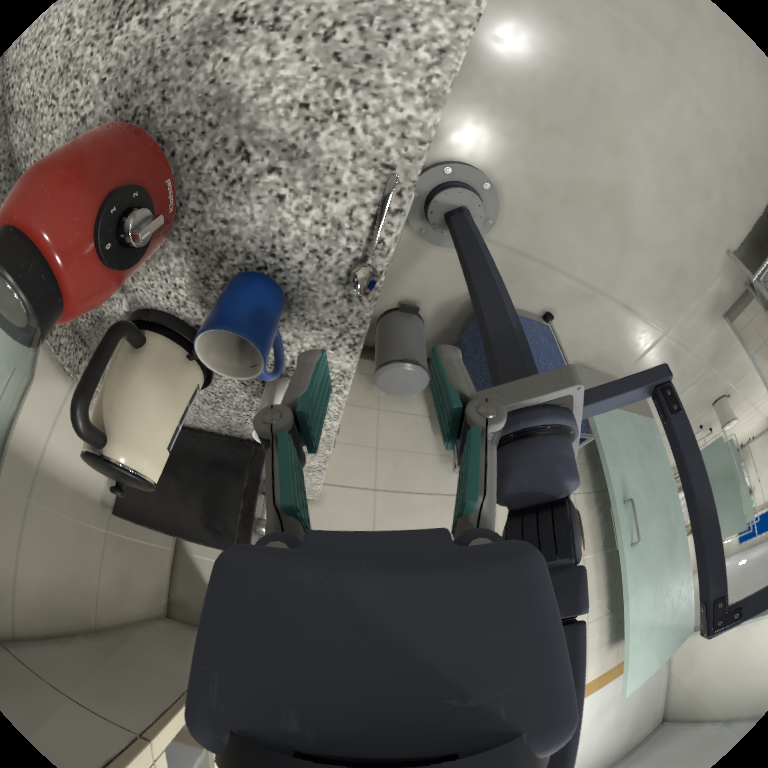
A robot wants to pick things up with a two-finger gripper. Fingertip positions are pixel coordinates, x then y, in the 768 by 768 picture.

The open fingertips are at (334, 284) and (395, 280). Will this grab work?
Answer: Yes

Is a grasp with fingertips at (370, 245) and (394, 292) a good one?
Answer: No

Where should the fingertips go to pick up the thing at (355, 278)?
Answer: [[340, 278], [388, 277]]

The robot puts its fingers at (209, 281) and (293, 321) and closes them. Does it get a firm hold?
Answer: No

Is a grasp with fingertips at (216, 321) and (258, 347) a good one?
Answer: No

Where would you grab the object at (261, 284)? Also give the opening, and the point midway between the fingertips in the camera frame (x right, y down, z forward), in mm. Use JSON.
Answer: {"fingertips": [[200, 317], [275, 351]], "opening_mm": 90, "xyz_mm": [-152, -52, 289]}

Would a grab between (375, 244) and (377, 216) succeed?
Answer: No

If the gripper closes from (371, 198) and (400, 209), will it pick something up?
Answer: No

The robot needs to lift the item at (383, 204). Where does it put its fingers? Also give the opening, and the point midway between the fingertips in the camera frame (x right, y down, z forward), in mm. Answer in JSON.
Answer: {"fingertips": [[362, 224], [391, 232]], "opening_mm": 28, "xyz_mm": [-6, -146, 260]}

